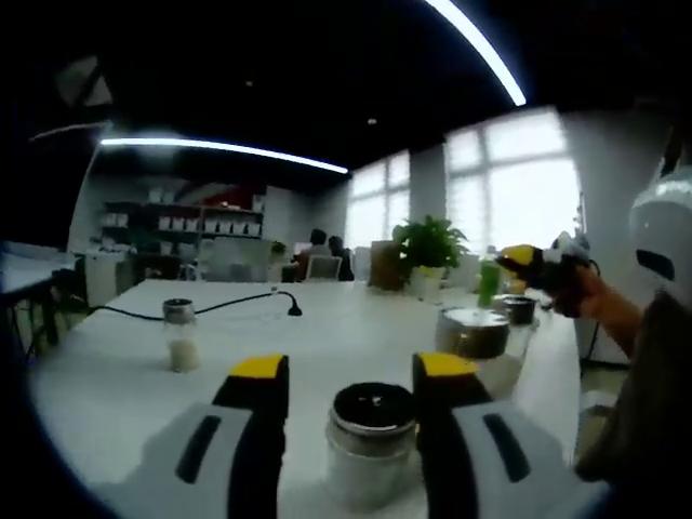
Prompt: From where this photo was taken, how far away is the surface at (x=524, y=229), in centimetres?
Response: It's 185.2 cm away.

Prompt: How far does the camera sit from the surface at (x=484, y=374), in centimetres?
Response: 12.0 cm from the camera.

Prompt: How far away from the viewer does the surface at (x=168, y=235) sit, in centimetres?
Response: Somewhere near 364.3 cm.

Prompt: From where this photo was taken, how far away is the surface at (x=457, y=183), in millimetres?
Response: Looks like 2562 mm.

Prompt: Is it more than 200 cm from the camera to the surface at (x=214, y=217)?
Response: Yep.

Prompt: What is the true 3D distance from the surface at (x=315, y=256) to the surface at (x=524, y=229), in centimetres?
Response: About 244.1 cm.

